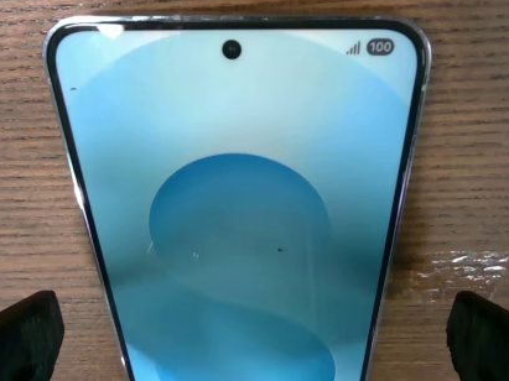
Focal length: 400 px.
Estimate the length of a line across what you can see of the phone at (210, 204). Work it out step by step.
Actual span ≈ 7.3 cm
Opposite edges: (79, 204), (401, 204)
Apparent span = 401 - 79 = 322 px
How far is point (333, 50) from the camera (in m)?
0.073
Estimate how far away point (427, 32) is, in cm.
7.9
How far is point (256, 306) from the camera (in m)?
0.103
